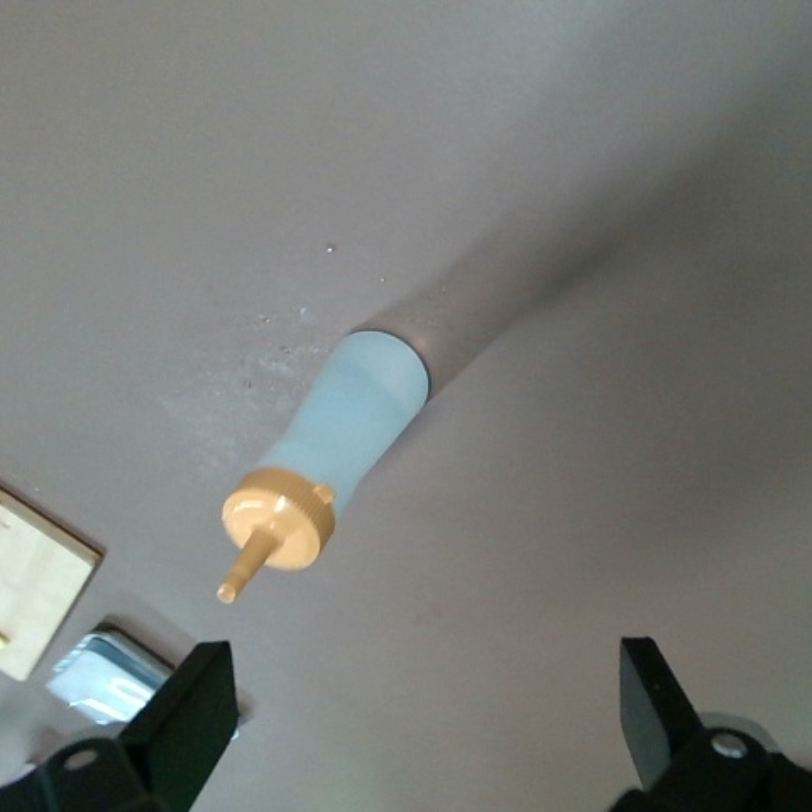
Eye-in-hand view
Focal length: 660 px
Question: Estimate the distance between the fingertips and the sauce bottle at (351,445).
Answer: 205 mm

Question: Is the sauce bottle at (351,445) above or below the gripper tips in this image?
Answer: above

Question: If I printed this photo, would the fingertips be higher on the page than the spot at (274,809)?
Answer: yes

